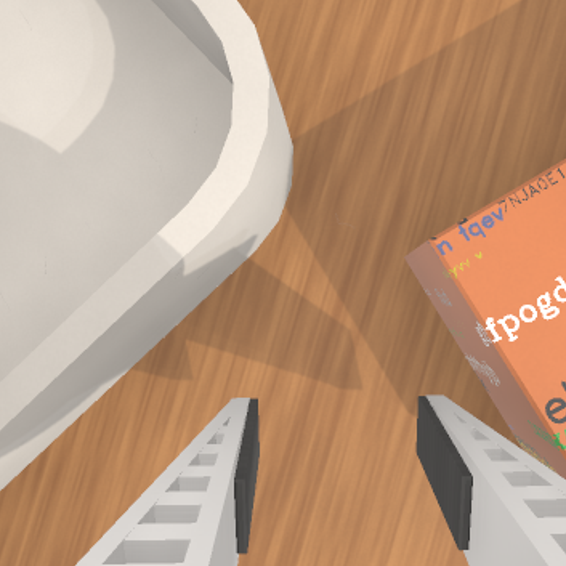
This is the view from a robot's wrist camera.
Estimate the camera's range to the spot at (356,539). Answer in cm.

15.0 centimeters

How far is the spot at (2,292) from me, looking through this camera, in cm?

16.3 centimeters

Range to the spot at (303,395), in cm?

15.3 centimeters

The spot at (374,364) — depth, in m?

0.151 meters

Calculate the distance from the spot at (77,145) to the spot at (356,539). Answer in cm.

14.9 centimeters

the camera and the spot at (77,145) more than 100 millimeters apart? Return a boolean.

true

